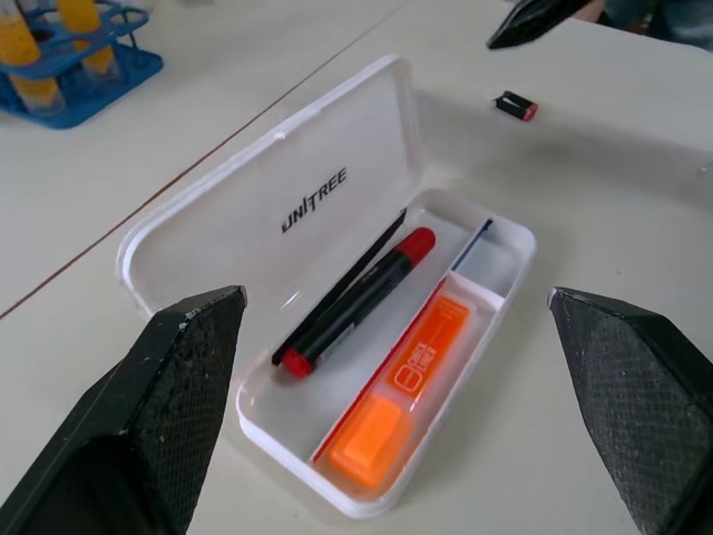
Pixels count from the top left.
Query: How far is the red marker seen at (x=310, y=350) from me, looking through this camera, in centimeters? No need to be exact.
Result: 22
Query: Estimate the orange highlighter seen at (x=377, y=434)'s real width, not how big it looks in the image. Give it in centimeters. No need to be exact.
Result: 3
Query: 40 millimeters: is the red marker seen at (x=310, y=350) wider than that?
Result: no
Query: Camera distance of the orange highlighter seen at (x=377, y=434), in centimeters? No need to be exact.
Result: 20
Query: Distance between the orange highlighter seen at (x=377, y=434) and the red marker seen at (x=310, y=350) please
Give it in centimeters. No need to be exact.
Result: 5
